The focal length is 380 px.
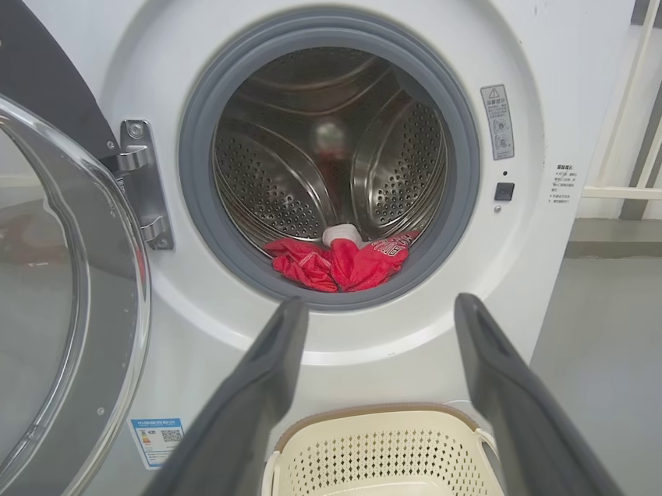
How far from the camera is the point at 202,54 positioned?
360mm

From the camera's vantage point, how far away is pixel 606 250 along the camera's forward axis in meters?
1.241

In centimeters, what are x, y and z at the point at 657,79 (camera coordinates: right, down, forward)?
(115.6, -60.5, 117.2)

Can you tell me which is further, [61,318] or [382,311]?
[382,311]

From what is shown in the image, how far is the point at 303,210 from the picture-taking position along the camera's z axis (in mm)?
803

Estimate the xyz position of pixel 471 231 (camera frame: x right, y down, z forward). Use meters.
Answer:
(0.173, -0.020, 0.451)

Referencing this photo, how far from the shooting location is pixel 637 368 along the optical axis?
759mm

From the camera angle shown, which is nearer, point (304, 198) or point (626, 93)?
point (304, 198)

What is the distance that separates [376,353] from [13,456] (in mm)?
366

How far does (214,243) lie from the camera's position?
444 millimetres

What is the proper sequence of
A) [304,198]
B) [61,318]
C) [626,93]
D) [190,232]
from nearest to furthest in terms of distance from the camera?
[61,318], [190,232], [304,198], [626,93]

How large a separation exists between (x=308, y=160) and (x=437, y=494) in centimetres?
61.7

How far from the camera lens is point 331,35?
0.350 m

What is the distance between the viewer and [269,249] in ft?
1.766

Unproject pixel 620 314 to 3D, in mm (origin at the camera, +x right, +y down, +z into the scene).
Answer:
(788, 183, 939)

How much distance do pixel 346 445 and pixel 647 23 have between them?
152.8 centimetres

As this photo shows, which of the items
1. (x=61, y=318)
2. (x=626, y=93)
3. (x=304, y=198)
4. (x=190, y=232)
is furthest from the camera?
(x=626, y=93)

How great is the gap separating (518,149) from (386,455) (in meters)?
0.470

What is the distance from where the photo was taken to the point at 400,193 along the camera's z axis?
77.5 cm

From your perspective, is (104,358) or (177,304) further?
(177,304)

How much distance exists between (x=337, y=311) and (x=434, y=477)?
1.020ft

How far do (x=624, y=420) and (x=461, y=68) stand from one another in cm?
71.6

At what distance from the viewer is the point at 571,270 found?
3.775 ft
